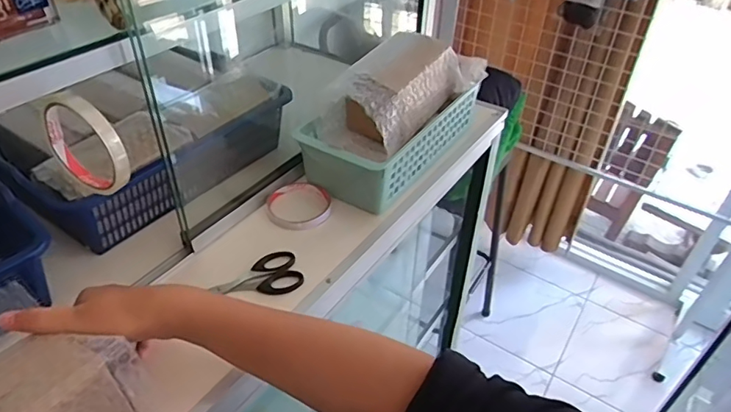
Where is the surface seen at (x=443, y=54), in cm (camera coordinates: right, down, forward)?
(10.2, -19.7, 66.9)

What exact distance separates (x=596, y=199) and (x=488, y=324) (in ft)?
2.93

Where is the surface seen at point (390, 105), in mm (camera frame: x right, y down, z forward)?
(29, -116, 594)

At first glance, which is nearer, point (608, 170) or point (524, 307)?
point (608, 170)

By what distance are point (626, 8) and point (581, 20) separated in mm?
146

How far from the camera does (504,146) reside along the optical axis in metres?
1.26

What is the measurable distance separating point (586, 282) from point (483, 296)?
1.884 ft

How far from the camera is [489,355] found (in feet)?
5.76

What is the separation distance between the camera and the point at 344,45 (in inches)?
42.44

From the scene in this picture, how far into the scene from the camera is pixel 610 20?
149.2 centimetres

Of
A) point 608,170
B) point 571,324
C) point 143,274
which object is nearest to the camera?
point 143,274

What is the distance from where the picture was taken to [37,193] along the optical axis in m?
0.54

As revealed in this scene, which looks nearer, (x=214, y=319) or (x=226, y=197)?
(x=214, y=319)

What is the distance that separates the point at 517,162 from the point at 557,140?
0.487ft

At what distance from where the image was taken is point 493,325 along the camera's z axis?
5.941 ft

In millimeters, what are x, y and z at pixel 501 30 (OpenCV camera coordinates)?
(422, -543, 1588)

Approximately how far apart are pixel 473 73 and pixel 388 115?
20.7 cm

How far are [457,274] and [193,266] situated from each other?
651 millimetres

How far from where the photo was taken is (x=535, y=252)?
203.4 cm

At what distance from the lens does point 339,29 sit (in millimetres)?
1057

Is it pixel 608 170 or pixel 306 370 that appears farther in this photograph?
pixel 608 170

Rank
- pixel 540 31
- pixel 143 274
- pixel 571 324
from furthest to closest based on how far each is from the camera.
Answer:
pixel 571 324 > pixel 540 31 > pixel 143 274

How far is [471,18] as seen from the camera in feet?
5.37
